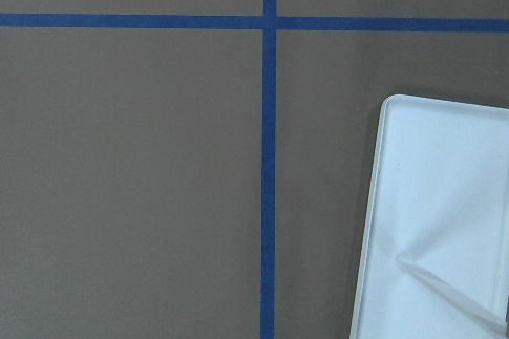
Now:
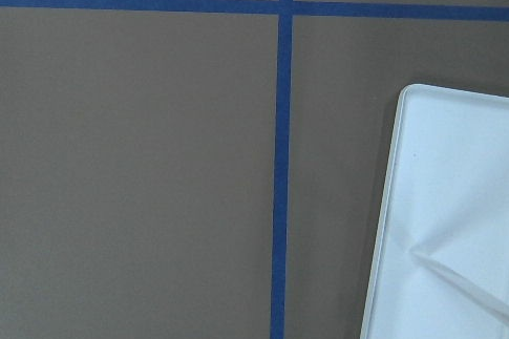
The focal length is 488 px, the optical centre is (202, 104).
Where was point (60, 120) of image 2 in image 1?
[53, 135]
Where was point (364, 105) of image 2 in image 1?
[348, 116]
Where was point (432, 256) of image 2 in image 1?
[418, 263]
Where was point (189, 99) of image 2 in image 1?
[178, 112]
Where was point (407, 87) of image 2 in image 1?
[389, 98]
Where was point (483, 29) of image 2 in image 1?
[461, 41]
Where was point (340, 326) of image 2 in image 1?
[329, 333]
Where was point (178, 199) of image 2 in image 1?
[169, 211]
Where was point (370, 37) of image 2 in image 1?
[352, 50]
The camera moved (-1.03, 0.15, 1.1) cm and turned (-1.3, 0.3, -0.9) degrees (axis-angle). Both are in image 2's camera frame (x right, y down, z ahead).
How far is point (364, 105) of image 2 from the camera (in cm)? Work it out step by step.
In image 1: (348, 116)
Lens distortion: small
Without the rotation = (348, 116) rotated by (1.3, -0.3, 0.9) degrees = (345, 107)
Parallax in x = 345 - 364 = -19 px
Pixels from centre = 345 - 202 = 143 px
Depth = (focal length * move right - pixels from centre * move ahead) / parallax = (488 * (-1.03) - 143 * 1.1) / (-19) = (-502.64 - 157.3) / (-19) = -659.94 / (-19) = 34.7 cm
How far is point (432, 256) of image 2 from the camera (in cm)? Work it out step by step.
In image 1: (418, 263)
Lens distortion: small
Without the rotation = (418, 263) rotated by (1.3, -0.3, 0.9) degrees = (411, 254)
Parallax in x = 411 - 432 = -21 px
Pixels from centre = 411 - 202 = 209 px
Depth = (focal length * move right - pixels from centre * move ahead) / parallax = (488 * (-1.03) - 209 * 1.1) / (-21) = (-502.64 - 229.9) / (-21) = -732.54 / (-21) = 34.9 cm
